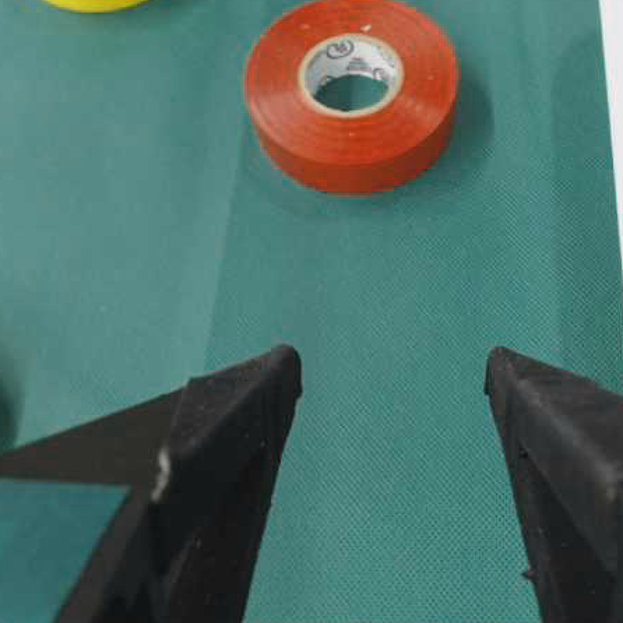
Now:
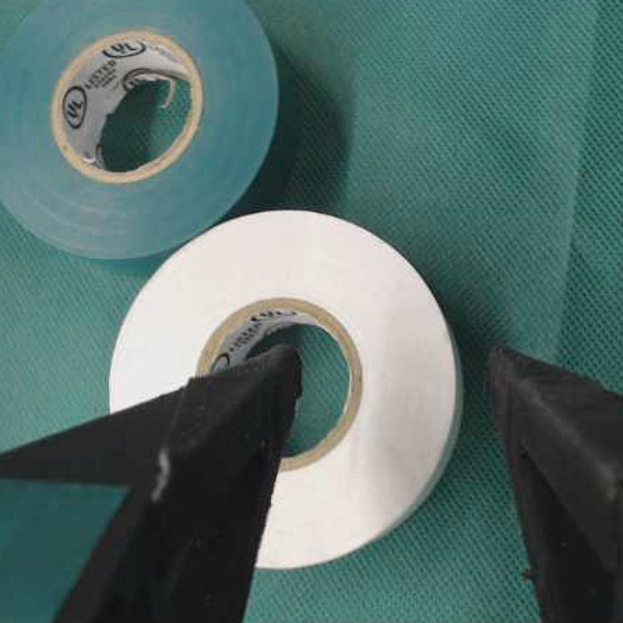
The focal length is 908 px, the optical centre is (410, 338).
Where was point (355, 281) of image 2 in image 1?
out of view
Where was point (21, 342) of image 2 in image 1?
out of view
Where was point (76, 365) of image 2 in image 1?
out of view
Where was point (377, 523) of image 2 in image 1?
out of view
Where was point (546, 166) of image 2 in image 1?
hidden
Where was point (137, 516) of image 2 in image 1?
on the gripper
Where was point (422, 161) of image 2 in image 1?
hidden
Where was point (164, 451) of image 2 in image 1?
on the gripper
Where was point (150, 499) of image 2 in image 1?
on the gripper
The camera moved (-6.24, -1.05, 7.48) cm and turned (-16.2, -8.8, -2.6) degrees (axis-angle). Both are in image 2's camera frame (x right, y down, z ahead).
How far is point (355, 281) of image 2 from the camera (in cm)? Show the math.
Match in image 1: out of view, so can't triangulate
Depth: about 19.2 cm
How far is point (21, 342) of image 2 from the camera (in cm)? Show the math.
Match in image 1: out of view, so can't triangulate
Depth: about 22.2 cm
